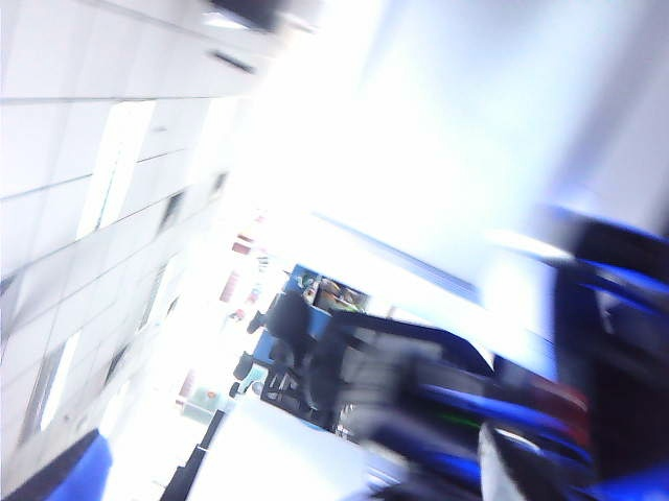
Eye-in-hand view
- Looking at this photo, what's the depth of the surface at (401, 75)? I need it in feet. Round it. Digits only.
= 2
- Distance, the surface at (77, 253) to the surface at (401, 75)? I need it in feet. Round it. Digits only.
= 12
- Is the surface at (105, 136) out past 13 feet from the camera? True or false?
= false
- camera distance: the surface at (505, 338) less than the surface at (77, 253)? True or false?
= true
